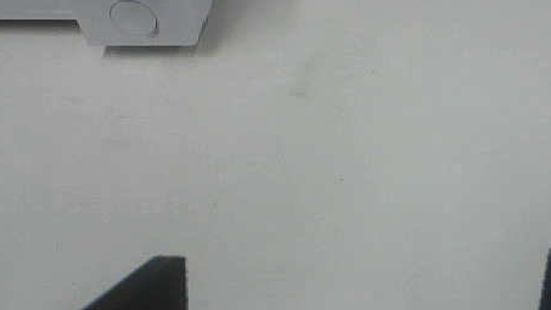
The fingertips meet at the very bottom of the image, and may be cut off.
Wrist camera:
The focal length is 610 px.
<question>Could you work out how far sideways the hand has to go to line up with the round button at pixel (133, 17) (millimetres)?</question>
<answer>That's 176 millimetres left.</answer>
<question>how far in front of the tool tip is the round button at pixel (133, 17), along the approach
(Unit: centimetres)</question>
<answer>Around 39.4 centimetres to go.</answer>
